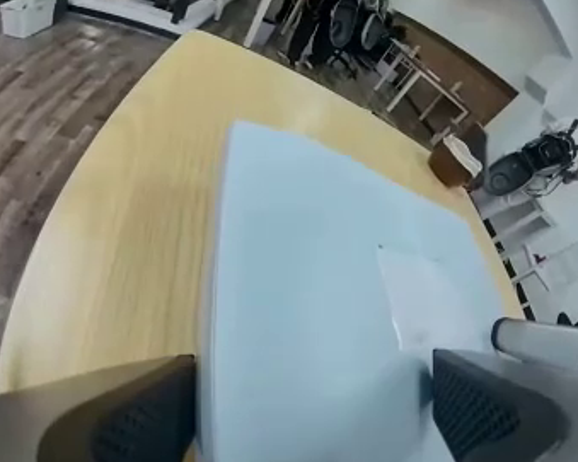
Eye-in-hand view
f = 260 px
How much distance separates the camera from point (532,116)?
Answer:
2.17 m
Along the viewing direction, how far away is point (244,60)?
Answer:
0.33 m
What depth does the camera see point (461,21) at?
Answer:
3.34 m
From where this photo was taken, how far away is point (517,120)?
Answer:
2.35 m
closest to cam between point (173,203) and point (200,24)?
Answer:
point (173,203)
From this vantage point, how far off is point (319,92)?
Answer:
0.40 m
